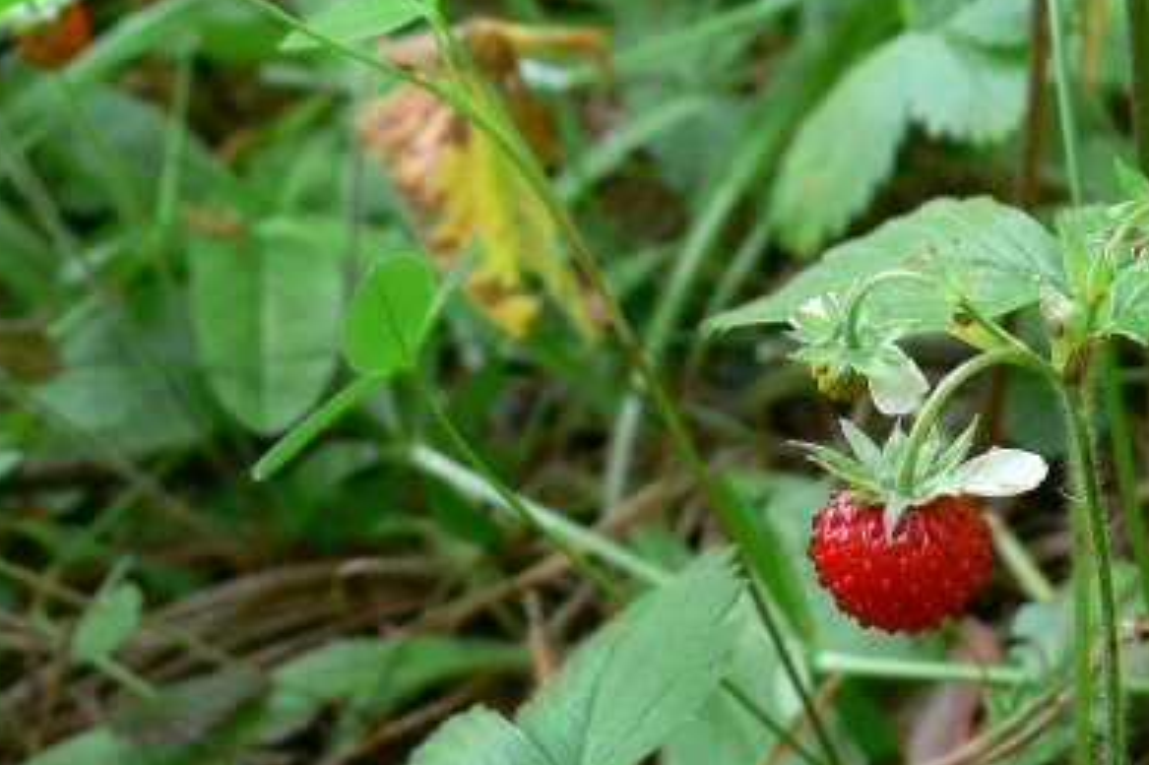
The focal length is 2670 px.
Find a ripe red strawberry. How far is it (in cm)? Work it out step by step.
Pixel: (899, 559)
Endpoints: (813, 553), (985, 565)
Apparent span = √((985 - 813)² + (565 - 553)²) = 172 px
Physical span ≈ 1.2 cm
Depth = focal length × physical span / apparent span = 2670 × 1.2 / 172 = 18.6 cm
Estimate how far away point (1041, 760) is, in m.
0.258
